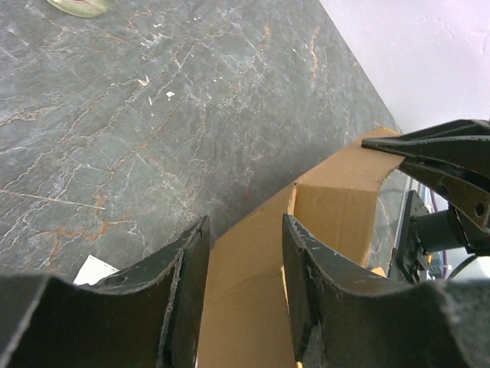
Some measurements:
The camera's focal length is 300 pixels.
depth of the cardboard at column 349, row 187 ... 160mm
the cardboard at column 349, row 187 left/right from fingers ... 56mm to the right
